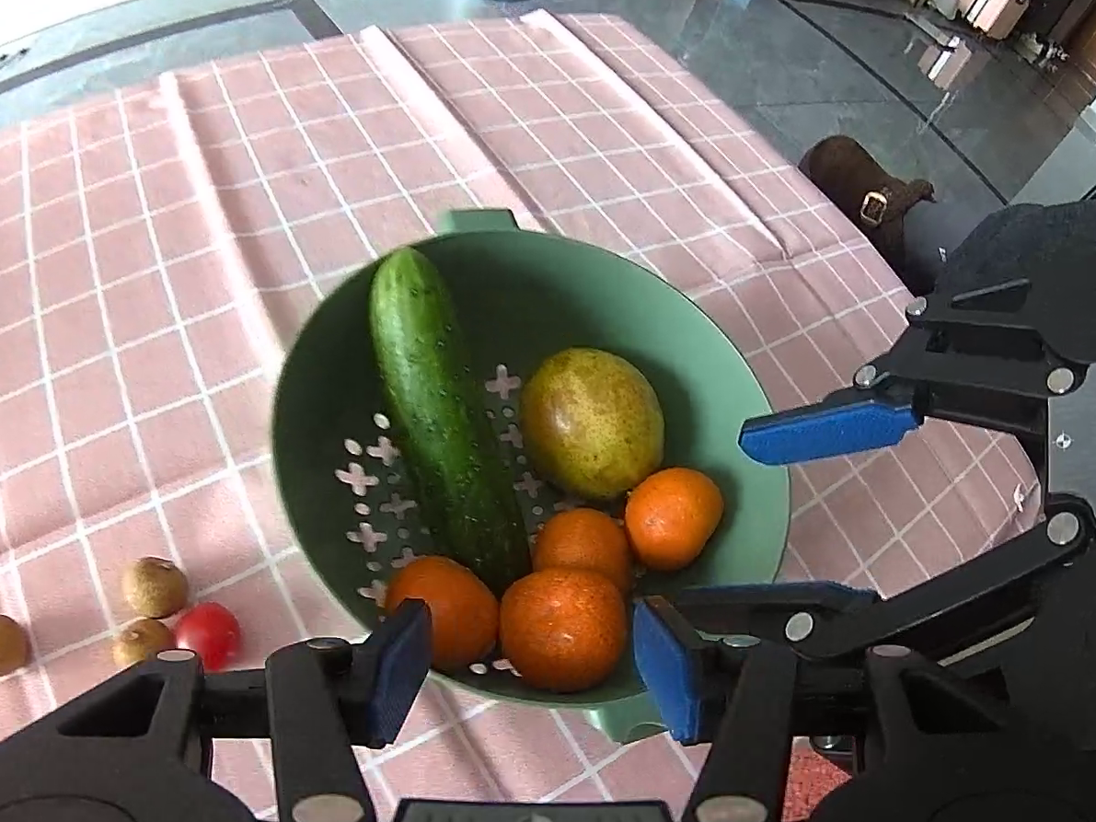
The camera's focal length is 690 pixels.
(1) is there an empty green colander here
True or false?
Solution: false
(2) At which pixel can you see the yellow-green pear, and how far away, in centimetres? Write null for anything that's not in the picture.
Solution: (590, 422), 27.7 centimetres
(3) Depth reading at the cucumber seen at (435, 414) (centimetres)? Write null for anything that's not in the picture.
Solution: around 25.1 centimetres
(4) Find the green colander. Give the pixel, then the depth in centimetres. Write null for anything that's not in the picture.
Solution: (709, 385), 29.9 centimetres
